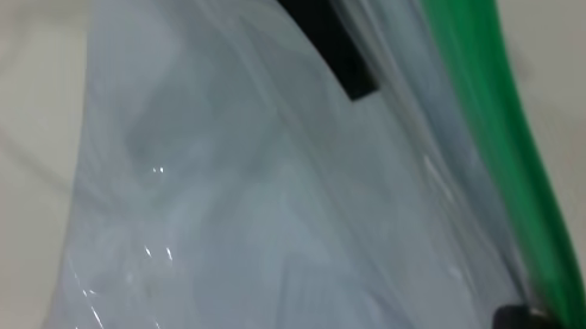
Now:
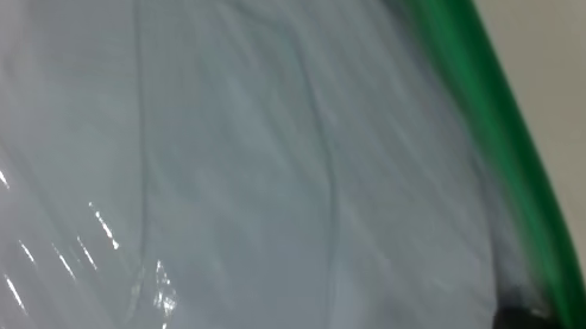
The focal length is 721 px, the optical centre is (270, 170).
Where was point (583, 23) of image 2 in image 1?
out of view
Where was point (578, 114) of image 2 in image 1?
out of view
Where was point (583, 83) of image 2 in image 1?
out of view
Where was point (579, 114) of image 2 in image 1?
out of view
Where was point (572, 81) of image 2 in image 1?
out of view
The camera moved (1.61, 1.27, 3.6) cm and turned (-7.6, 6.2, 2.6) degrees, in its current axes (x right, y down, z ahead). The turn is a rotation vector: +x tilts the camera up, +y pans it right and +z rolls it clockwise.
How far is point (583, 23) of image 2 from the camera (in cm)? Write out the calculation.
In image 1: out of view, so can't triangulate
Depth ≈ 23.7 cm
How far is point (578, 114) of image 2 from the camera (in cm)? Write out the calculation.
In image 1: out of view, so can't triangulate
Depth ≈ 23.1 cm
